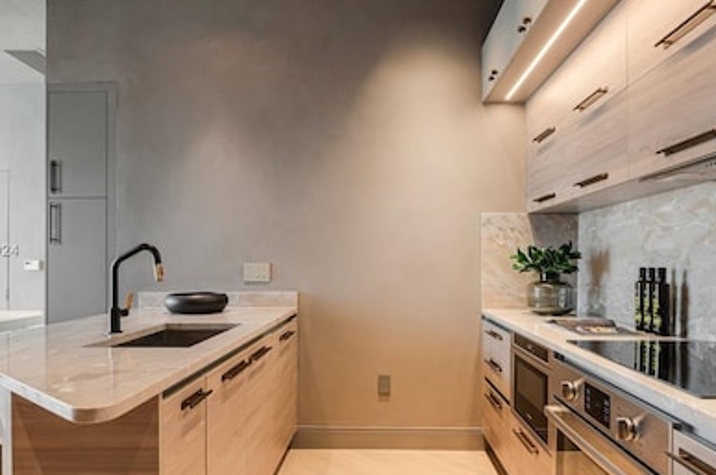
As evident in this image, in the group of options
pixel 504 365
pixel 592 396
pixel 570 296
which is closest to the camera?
pixel 592 396

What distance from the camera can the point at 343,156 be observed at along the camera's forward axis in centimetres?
331

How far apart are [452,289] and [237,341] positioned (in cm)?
172

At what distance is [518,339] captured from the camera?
2.35 metres

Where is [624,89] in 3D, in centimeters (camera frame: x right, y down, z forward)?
(100, -55, 190)

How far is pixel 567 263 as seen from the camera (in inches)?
115

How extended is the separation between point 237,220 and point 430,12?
1.83 metres

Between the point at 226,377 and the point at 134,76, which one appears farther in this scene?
the point at 134,76

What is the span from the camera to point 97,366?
1383 millimetres

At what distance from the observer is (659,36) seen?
166 cm

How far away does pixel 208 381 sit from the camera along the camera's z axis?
61.9 inches

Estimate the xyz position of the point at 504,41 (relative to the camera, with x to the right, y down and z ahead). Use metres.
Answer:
(0.78, -1.04, 2.72)

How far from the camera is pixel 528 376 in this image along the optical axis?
218 cm

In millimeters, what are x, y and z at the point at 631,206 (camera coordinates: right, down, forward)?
(1358, -154, 2492)

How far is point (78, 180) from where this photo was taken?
341 cm

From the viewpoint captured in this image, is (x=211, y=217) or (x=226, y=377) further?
(x=211, y=217)

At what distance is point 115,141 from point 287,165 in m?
1.13

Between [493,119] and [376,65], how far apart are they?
32.4 inches

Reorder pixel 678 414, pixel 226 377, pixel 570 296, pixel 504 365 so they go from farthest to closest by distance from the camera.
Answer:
pixel 570 296 > pixel 504 365 > pixel 226 377 > pixel 678 414

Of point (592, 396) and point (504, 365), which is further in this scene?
point (504, 365)

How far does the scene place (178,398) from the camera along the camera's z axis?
4.42 ft

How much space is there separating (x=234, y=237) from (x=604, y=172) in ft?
7.30

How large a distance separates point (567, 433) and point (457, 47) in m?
2.49
